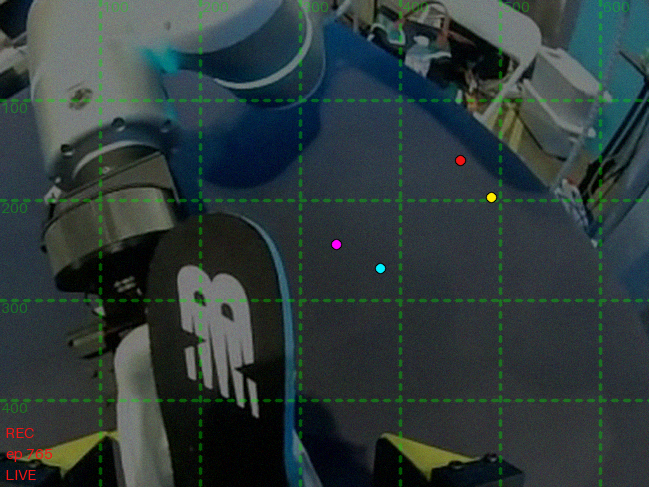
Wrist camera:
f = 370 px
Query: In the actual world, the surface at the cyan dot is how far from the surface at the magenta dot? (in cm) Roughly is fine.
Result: ~4 cm
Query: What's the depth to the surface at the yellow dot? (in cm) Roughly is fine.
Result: ~36 cm
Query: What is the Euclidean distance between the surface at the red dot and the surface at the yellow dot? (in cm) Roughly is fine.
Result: ~6 cm
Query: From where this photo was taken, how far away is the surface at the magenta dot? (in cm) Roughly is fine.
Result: ~31 cm
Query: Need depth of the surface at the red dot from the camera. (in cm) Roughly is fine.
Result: ~39 cm
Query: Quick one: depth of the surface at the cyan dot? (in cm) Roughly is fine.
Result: ~30 cm
